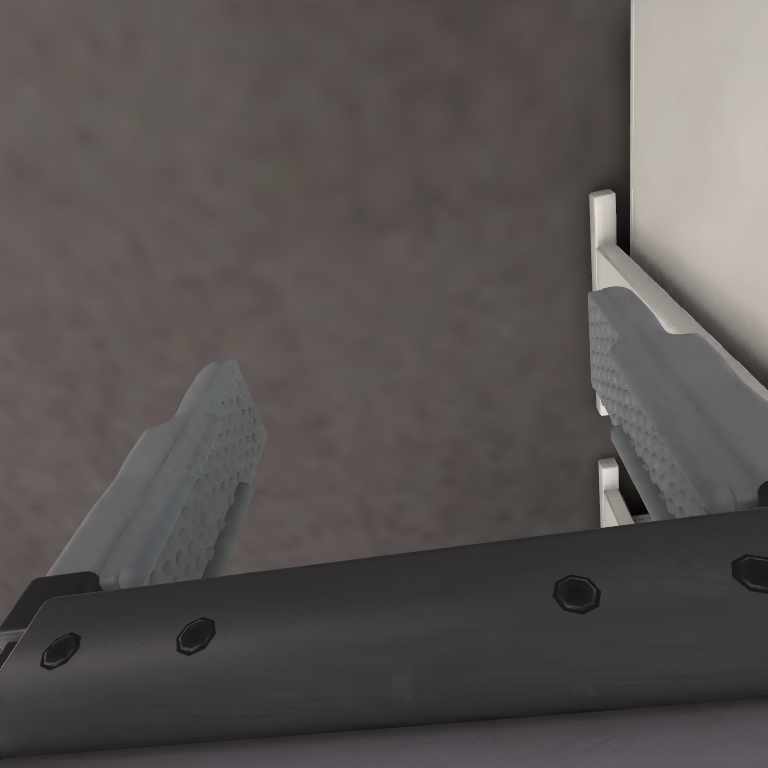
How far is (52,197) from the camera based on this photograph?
32.29 inches

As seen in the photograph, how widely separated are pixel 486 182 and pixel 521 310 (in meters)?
0.212

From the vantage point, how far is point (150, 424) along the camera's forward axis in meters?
1.038

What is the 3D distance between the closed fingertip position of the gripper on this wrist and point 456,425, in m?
0.871

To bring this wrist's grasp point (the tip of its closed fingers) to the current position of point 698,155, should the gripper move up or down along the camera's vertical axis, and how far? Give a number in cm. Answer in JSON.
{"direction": "up", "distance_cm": 22.1}

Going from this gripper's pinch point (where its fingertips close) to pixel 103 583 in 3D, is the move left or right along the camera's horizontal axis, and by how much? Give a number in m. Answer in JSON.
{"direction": "left", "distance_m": 0.054}

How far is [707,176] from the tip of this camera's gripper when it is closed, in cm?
52.1

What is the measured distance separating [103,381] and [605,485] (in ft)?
3.102

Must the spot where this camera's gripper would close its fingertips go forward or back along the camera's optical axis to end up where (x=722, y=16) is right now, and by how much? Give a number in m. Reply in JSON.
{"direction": "forward", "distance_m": 0.304}

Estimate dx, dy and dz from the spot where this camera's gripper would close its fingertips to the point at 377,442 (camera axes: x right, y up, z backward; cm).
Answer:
(-2.0, -11.5, -88.6)

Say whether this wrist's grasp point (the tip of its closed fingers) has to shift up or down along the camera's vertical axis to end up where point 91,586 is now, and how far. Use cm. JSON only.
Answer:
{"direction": "down", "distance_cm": 3.7}

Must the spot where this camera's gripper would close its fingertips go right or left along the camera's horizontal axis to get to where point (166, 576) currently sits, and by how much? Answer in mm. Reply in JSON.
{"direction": "left", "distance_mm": 49}

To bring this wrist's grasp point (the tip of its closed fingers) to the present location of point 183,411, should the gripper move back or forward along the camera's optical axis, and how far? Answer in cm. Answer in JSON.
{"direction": "back", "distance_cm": 2.1}

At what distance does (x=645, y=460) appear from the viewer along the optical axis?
11.2cm

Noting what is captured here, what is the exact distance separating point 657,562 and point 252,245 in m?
0.854

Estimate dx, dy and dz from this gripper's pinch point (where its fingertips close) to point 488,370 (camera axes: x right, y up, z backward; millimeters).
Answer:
(172, 19, -795)

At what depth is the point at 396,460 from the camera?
3.480ft

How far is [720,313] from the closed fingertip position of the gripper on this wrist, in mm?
521

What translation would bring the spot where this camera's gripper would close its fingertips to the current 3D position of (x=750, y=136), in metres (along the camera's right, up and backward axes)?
(0.291, 0.198, -0.294)

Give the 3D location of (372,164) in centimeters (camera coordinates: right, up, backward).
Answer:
(-1.6, 31.1, -77.8)
